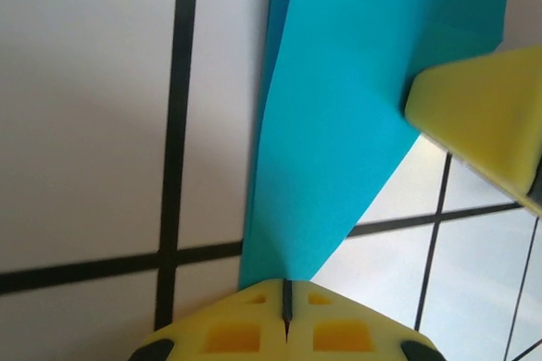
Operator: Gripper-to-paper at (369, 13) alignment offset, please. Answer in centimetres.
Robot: right 2.1cm; up 6.6cm
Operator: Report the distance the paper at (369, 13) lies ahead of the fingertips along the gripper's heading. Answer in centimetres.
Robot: ~3.3cm
